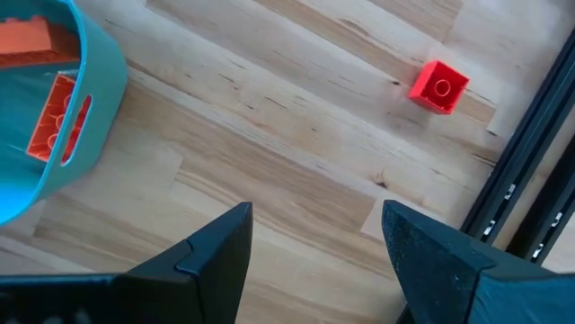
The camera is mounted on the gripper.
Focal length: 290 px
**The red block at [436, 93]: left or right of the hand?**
Right.

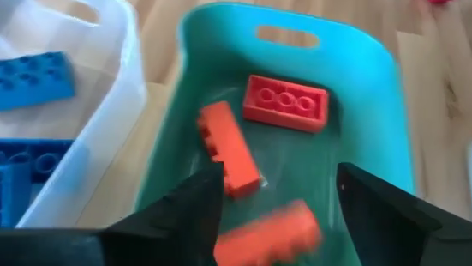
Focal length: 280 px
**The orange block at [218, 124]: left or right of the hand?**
Left.

